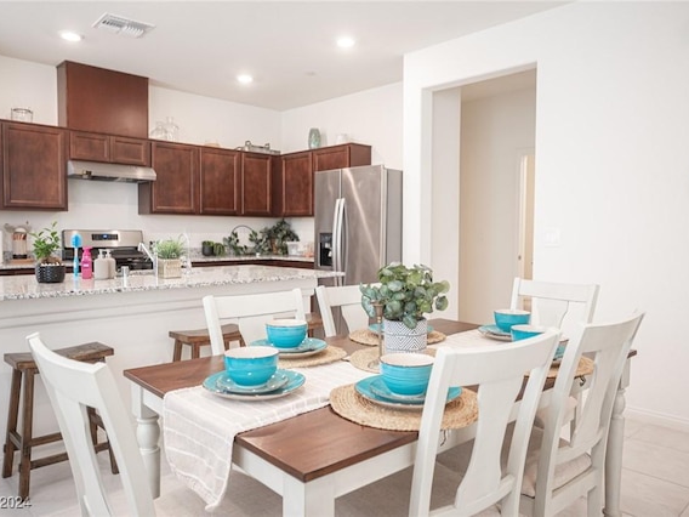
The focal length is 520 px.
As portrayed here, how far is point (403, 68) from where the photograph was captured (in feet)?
16.2

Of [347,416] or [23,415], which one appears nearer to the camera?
[347,416]

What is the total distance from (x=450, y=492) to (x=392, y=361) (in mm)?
412

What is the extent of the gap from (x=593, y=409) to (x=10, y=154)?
4.80 meters

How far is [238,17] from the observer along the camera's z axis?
3.89 meters

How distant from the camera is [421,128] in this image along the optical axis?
15.2 feet

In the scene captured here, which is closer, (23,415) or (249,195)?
(23,415)

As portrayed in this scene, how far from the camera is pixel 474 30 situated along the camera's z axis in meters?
4.10

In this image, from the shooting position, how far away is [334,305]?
2.47 m

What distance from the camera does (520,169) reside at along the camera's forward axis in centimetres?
580

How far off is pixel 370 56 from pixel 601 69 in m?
2.04

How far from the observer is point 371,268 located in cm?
474

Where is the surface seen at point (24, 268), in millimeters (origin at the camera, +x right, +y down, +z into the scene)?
(-2653, 86, 4371)

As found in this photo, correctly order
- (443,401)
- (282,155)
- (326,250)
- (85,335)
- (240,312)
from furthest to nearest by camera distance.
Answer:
(282,155), (326,250), (85,335), (240,312), (443,401)

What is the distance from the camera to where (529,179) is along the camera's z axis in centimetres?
686

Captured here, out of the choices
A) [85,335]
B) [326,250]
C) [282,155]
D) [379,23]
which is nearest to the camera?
[85,335]

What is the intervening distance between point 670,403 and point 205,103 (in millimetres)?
5453

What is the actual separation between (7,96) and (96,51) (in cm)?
101

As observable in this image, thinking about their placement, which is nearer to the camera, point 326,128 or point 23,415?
point 23,415

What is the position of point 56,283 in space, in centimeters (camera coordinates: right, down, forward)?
(-153, 13, 280)

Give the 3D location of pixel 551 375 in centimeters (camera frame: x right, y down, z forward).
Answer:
(64, 36, 160)

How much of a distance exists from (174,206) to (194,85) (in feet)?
4.45

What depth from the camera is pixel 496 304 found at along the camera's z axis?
6.07 meters
